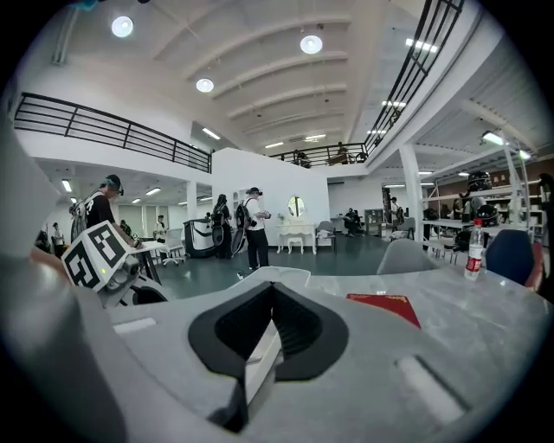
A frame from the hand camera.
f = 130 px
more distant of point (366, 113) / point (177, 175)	point (366, 113)
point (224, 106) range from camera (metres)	4.73
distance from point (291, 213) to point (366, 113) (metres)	5.71
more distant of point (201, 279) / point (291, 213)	point (291, 213)
